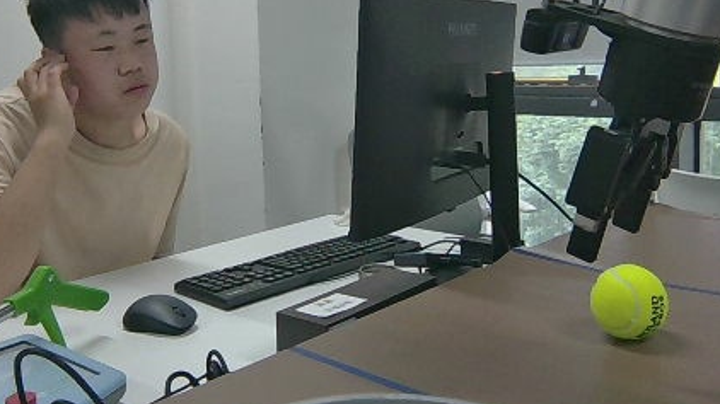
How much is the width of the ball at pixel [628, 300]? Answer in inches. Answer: I'd say 2.6 inches.
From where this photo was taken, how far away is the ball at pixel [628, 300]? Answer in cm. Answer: 70.8 centimetres.
